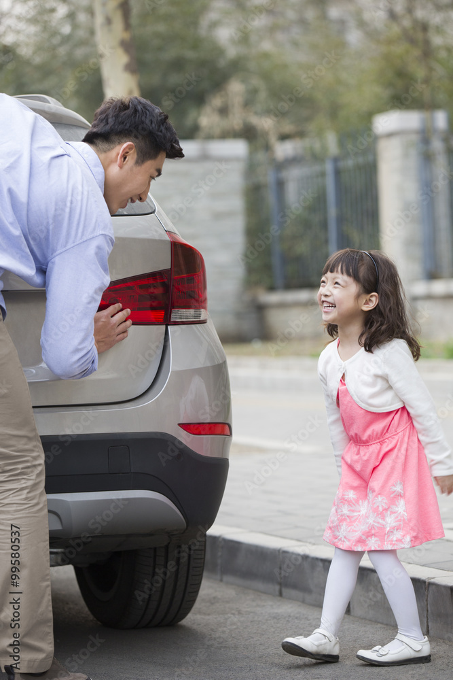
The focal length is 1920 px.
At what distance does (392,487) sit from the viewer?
6094 mm

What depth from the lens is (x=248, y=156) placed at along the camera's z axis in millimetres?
34281

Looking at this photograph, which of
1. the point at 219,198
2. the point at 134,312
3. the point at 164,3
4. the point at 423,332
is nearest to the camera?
the point at 134,312

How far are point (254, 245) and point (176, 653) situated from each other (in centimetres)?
2792

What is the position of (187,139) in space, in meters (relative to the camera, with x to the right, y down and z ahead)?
(-0.93, -4.83, 46.16)

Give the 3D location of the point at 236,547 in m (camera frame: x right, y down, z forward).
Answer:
(0.04, 0.94, 8.65)

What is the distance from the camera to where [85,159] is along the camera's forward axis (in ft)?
17.4

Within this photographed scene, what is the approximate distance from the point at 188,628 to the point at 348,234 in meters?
23.2

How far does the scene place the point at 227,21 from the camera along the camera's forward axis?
51312mm

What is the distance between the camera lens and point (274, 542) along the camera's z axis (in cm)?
837

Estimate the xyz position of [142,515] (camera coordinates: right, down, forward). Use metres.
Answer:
(-0.25, 0.53, 5.83)

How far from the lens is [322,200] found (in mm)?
31406

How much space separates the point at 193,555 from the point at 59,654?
606mm

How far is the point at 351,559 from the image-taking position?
246 inches

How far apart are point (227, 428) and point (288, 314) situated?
26.6 m

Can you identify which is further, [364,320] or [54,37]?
[54,37]

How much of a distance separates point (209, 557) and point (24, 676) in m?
3.90

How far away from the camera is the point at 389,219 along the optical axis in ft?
92.2

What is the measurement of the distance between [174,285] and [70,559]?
1.03m

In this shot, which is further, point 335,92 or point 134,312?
point 335,92

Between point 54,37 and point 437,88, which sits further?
point 54,37

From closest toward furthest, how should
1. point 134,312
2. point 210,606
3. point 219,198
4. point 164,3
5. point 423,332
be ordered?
point 134,312, point 210,606, point 423,332, point 219,198, point 164,3

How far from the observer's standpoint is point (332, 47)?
53562 millimetres
